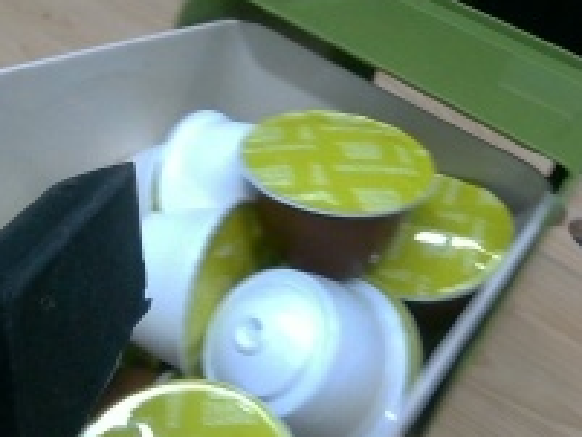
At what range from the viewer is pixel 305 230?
158 mm

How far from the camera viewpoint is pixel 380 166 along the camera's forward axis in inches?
6.48

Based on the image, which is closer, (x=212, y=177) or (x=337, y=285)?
(x=337, y=285)

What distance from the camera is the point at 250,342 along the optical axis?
147mm

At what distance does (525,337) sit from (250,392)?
206 mm

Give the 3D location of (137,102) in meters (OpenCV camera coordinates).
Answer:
(-0.052, -0.039, 0.214)

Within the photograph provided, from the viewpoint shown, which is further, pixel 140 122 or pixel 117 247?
pixel 140 122

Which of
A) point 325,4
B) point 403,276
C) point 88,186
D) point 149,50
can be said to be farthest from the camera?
point 325,4

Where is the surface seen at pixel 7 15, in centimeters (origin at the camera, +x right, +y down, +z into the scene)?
(-20.3, -14.6, 45.2)

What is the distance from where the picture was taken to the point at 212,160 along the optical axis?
19.3 cm

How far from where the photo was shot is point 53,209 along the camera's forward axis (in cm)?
7.4

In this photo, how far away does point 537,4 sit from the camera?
1.723m

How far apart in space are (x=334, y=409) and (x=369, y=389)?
0.010m

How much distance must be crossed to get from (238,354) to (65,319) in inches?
3.24

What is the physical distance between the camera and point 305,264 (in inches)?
6.61

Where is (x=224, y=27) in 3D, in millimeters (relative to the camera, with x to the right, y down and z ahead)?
(-24, -70, 226)

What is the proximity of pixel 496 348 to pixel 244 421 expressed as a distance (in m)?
0.191

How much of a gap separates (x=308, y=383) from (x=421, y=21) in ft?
0.580

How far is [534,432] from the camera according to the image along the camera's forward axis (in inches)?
10.35

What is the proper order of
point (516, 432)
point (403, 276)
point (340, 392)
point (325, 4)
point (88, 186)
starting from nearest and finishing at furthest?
point (88, 186) < point (340, 392) < point (403, 276) < point (325, 4) < point (516, 432)

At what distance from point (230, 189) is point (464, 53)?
0.116 meters

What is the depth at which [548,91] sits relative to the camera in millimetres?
229

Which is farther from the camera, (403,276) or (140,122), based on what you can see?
(140,122)
